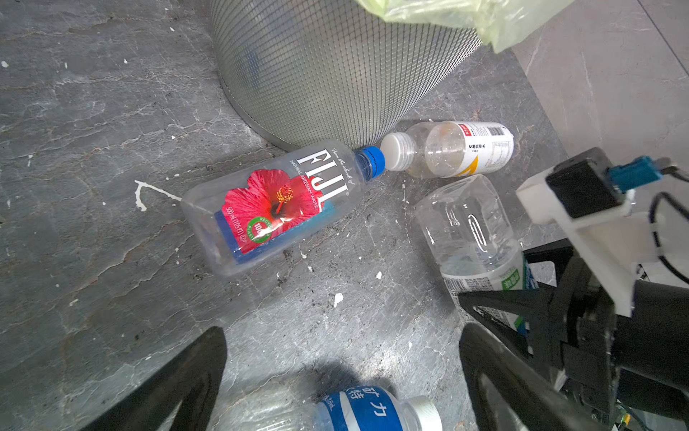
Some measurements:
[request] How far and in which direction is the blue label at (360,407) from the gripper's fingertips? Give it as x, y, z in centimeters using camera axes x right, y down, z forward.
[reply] (1.1, 8.0, 7.2)
